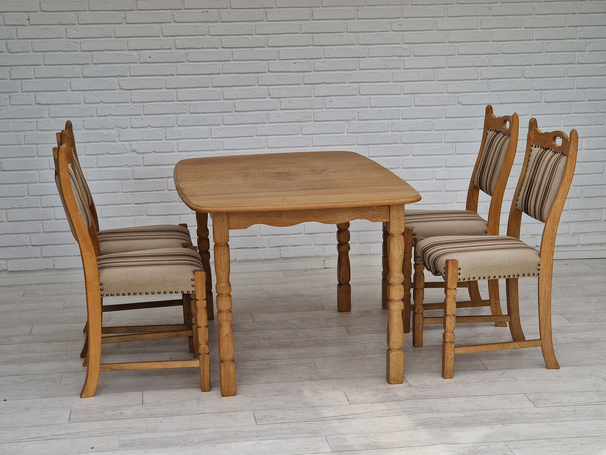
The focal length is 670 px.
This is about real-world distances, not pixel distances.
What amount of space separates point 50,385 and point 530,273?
1.82 metres

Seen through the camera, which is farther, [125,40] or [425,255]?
[125,40]

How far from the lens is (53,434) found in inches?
84.1

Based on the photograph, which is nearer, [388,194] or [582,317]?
[388,194]

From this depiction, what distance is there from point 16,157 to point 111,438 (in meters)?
2.09

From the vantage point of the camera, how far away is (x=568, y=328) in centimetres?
297

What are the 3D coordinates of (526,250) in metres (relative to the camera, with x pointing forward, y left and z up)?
(2.47, -0.83, -0.09)

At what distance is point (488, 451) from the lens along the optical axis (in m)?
1.99

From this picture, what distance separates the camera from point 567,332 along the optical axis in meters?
2.92

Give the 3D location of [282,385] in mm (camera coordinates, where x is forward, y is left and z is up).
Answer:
(2453, 74, -582)

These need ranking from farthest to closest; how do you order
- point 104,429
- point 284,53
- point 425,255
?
1. point 284,53
2. point 425,255
3. point 104,429

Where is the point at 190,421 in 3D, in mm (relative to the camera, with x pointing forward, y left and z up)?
(2197, 370, -638)

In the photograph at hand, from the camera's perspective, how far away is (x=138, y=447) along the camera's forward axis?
2.04 metres

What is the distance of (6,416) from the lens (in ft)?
7.41

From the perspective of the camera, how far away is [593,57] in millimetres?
3873

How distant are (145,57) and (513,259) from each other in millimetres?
2269

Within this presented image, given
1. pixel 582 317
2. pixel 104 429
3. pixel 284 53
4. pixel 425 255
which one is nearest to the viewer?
pixel 104 429

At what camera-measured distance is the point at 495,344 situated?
98.1 inches

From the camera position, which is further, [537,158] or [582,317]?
[582,317]

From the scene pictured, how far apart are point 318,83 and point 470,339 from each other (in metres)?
1.69

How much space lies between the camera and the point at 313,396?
2.36 m

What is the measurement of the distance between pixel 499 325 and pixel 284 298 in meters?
1.08

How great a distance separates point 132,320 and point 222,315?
105 centimetres
